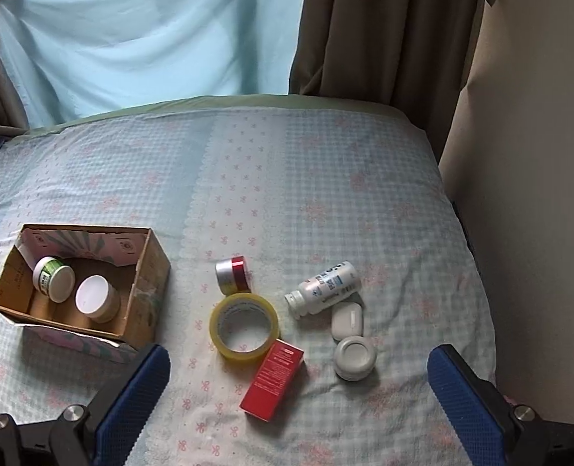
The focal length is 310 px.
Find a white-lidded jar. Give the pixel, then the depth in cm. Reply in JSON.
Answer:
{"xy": [97, 299], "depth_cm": 40.4}

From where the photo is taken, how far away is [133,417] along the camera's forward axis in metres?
0.075

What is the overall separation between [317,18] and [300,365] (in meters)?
0.771

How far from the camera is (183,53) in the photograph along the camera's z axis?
87.8 centimetres

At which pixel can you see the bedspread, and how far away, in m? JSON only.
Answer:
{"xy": [321, 199], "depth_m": 0.566}

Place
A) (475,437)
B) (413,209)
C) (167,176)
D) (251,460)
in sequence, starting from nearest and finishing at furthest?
1. (475,437)
2. (251,460)
3. (413,209)
4. (167,176)

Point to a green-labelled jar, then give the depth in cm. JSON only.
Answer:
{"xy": [53, 279], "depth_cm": 39.9}

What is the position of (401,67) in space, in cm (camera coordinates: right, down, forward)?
(32.2, -48.5, 74.4)

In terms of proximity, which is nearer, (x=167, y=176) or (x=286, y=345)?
(x=286, y=345)

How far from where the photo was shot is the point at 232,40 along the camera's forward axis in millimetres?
862

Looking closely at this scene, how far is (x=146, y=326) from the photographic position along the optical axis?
0.388m

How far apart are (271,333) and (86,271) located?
1.212 ft

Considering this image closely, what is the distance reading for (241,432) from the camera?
329 mm

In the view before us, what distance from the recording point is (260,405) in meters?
0.323

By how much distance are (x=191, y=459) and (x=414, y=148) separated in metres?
0.761

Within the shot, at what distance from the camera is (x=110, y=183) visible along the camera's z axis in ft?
2.010

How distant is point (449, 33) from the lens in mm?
589

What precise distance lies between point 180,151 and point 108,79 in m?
0.651

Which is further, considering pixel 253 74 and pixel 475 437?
pixel 253 74

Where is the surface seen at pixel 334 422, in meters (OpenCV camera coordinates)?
(0.060, 0.241, 0.333)
